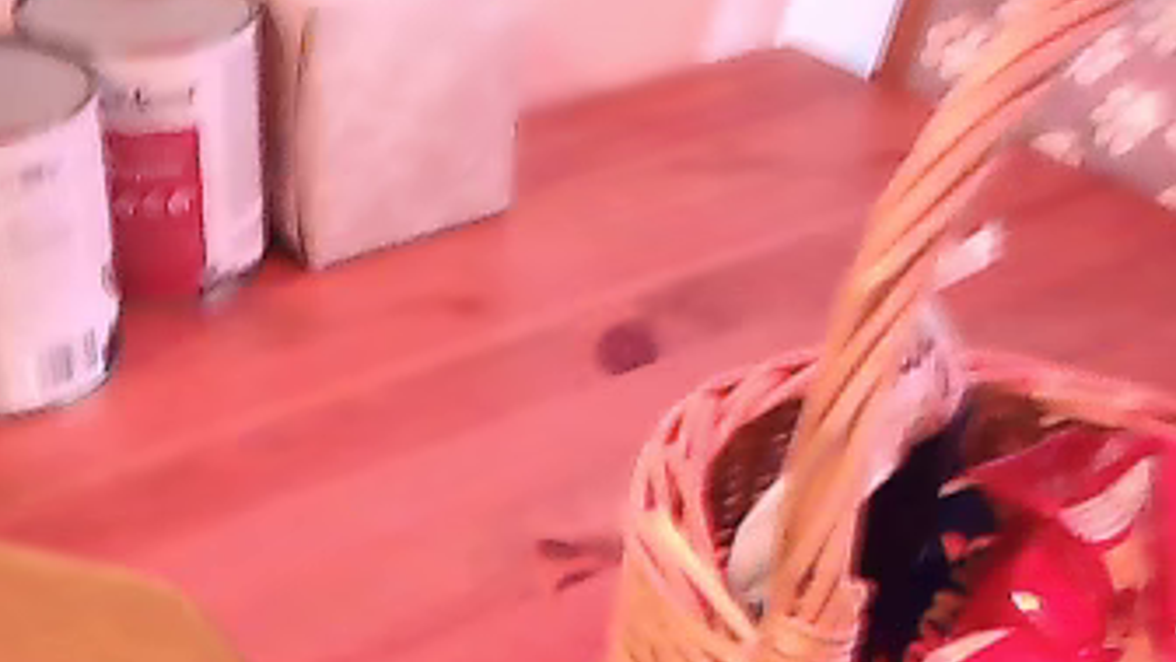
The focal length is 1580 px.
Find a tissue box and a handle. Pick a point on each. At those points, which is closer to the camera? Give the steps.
Tissue box: at (386, 54), depth ≈ 67.9 cm
Handle: at (806, 646), depth ≈ 30.2 cm
Comparison: 30.2 < 67.9
Closer: handle
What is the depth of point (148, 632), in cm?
35.8
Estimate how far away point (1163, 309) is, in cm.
69.4
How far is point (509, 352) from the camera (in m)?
0.664
